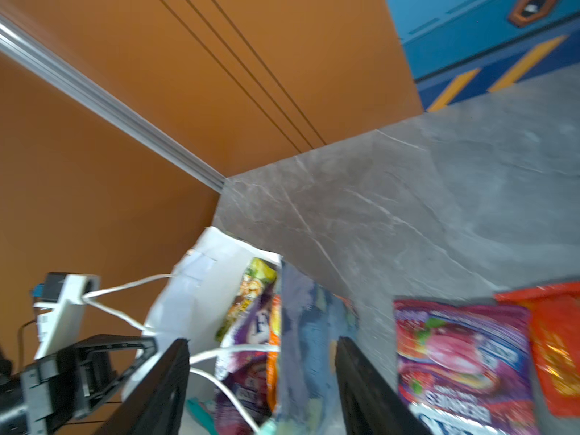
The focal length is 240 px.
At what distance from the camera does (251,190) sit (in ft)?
2.37

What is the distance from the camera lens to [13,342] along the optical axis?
42.8 centimetres

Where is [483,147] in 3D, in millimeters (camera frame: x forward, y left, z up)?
(403, -285, 99)

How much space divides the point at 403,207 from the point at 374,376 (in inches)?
15.70

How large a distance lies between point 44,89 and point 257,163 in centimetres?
53.3

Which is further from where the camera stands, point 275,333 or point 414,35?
point 414,35

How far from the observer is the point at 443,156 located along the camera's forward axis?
1.420 ft

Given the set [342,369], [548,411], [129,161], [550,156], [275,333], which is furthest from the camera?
[129,161]

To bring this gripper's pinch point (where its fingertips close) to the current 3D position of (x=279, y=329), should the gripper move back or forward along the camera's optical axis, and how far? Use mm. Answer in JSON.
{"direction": "forward", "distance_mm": 119}

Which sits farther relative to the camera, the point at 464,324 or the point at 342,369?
the point at 464,324

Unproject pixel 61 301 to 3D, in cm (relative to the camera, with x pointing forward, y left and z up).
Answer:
(24.6, 25.6, -8.8)

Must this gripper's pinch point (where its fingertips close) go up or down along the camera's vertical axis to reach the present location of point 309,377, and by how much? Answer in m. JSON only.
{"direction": "down", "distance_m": 0.100}

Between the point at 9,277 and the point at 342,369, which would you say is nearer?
the point at 342,369

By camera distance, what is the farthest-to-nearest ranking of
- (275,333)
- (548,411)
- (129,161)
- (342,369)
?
(129,161), (548,411), (275,333), (342,369)

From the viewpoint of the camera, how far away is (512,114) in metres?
0.40

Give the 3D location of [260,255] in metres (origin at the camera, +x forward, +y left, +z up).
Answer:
(0.258, 0.033, -0.037)

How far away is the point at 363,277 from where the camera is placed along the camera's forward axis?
429 mm

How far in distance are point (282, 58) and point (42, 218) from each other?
59.0 centimetres

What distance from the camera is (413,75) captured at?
424 mm

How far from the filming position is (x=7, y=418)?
20.7cm

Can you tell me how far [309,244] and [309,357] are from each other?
27.4 centimetres

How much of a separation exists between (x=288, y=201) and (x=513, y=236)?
394mm

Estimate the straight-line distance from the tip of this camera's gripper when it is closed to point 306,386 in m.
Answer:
0.18

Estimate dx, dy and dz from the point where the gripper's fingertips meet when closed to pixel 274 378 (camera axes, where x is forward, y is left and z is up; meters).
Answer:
(0.111, 0.002, -0.077)

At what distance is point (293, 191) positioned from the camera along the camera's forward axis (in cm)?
60.9

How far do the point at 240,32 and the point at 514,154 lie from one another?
442 millimetres

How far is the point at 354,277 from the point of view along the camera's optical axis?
437 mm
